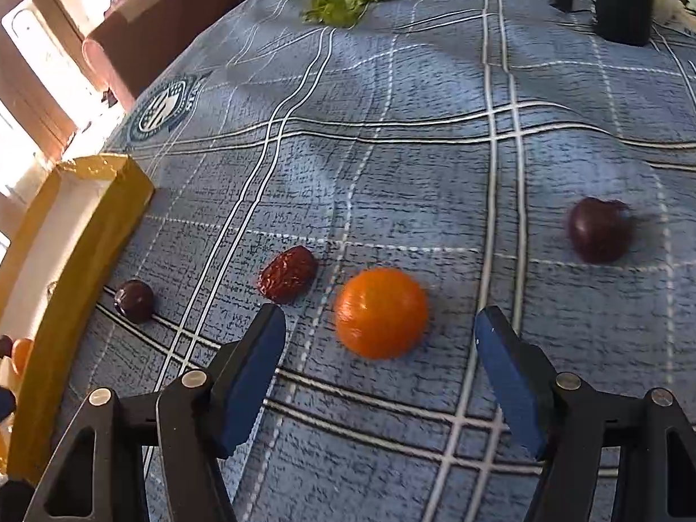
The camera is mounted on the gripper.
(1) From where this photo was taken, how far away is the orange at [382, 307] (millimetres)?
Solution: approx. 119 mm
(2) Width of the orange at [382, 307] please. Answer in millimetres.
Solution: approx. 33 mm
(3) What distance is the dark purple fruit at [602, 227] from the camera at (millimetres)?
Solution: approx. 116 mm
